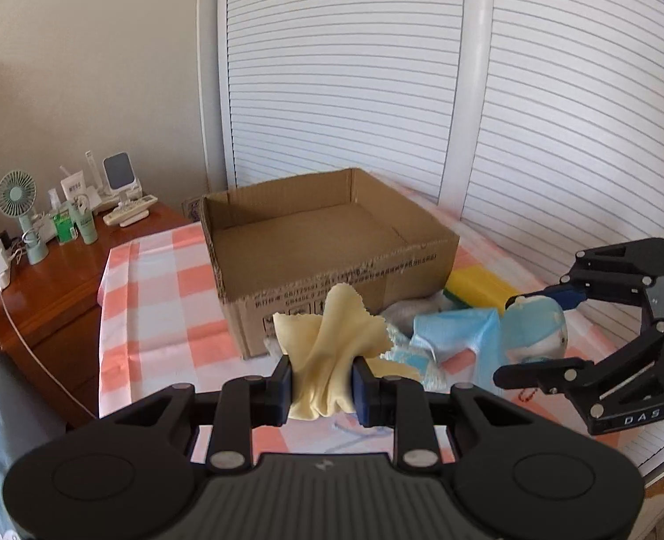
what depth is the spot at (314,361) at Roughly 0.127 m.
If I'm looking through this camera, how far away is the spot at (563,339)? Approximately 0.153 m.
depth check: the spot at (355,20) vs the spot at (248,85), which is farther Looks like the spot at (248,85).
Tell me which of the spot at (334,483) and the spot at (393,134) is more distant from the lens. The spot at (393,134), by depth.
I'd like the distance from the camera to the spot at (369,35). About 0.532 m.
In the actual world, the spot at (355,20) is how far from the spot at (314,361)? It's about 0.680 m.
